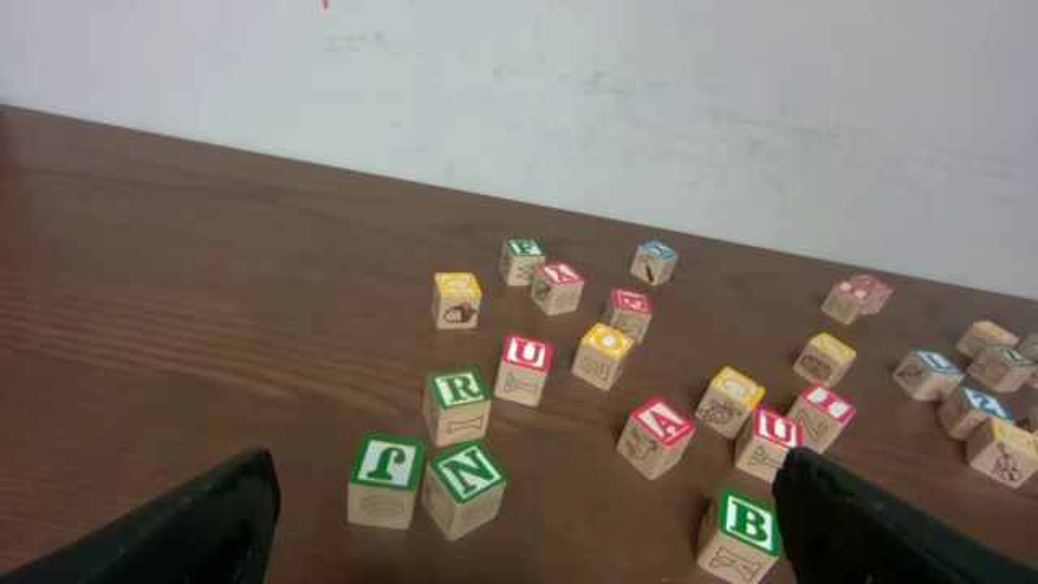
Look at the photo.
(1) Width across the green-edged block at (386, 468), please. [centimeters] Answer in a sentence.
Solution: The physical width of the green-edged block at (386, 468) comes out to 3.1 centimetres.
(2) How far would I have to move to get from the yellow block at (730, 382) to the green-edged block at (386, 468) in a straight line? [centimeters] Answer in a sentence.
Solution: The vector from the yellow block at (730, 382) to the green-edged block at (386, 468) has a length of 23.0 centimetres.
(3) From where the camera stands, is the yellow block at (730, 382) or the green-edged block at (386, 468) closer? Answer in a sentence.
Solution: Of the two, the yellow block at (730, 382) and the green-edged block at (386, 468), the one nearest the camera is the green-edged block.
